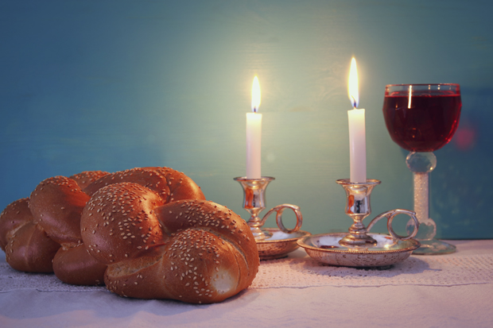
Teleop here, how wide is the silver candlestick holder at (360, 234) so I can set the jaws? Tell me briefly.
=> Close to 13.9 cm.
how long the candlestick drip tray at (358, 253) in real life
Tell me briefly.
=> Somewhere around 12.7 cm.
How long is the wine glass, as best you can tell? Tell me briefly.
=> Looks like 20.8 cm.
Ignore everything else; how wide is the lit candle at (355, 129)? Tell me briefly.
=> 1.6 cm, roughly.
